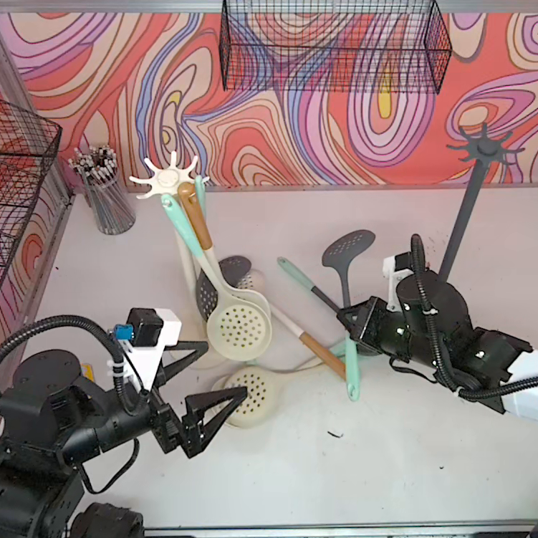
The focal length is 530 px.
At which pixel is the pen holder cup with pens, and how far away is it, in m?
(94, 167), 1.012 m
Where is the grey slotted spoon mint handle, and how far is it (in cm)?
(292, 270), 107.5 cm
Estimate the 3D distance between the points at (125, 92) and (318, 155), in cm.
43.3
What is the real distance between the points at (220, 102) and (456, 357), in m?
0.723
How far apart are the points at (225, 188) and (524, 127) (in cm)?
68.7
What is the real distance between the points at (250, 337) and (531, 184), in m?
0.827
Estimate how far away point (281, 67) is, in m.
1.028
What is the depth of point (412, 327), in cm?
63.6
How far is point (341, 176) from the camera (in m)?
1.249
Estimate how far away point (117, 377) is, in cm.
52.5
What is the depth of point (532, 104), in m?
1.103
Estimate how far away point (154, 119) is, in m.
1.121
